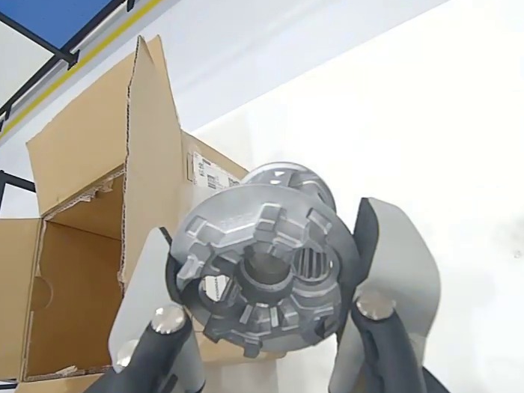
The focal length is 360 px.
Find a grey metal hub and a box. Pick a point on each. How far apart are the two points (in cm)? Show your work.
Grey metal hub: pixel (274, 235), depth ~ 10.3 cm
Box: pixel (28, 295), depth ~ 48.7 cm
Gap across the image ~ 36.0 cm
Depth gap = 48.7 - 10.3 = 38.4 cm
Total distance = sqrt(gap across the image**2 + depth gap**2) = sqrt(36.0**2 + 38.4**2) = 52.6 cm
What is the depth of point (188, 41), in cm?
197.2
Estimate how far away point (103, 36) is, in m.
2.566
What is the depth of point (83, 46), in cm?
272.4
